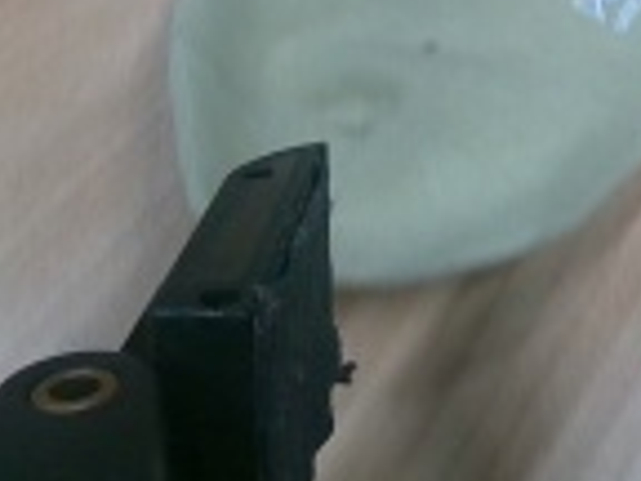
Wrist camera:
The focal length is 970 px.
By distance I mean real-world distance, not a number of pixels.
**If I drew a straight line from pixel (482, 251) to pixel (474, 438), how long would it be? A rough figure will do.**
3 cm or so.

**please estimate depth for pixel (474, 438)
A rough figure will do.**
Around 14 cm.

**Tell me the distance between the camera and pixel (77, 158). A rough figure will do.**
15 cm.

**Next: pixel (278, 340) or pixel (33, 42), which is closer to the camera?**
Pixel (278, 340), by the look of it.

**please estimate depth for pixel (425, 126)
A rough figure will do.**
Roughly 15 cm.

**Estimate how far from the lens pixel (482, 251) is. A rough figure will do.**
Looks like 14 cm.

